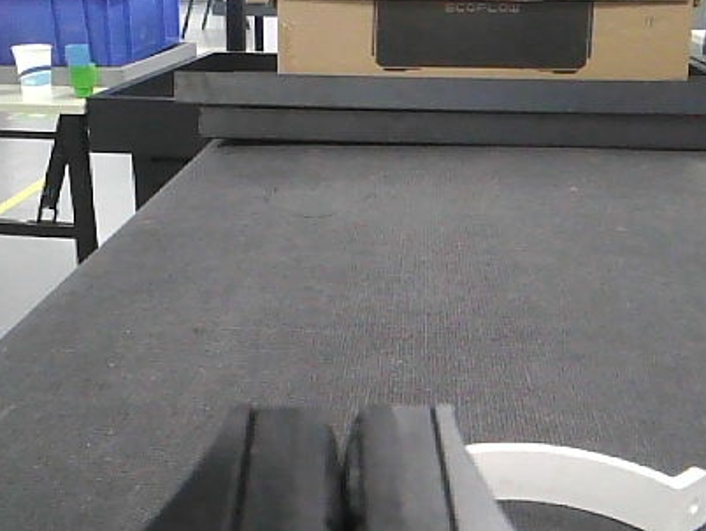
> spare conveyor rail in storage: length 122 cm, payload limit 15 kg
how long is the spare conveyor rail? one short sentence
The spare conveyor rail is 122 cm long.
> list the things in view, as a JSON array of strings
["gripper fingers", "curved white part", "dark work surface", "cardboard box", "blue bin", "paper cup", "blue and green objects", "side table"]
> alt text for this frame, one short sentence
A wrist camera view over a dark, mostly empty work surface, with a cardboard box at the far end.
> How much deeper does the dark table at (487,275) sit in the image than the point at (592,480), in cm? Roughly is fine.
I'd say 25 centimeters.
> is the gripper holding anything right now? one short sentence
No, the gripper fingers look closed with nothing visible between them.
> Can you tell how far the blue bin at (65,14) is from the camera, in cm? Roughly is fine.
Depth: 155 centimeters.
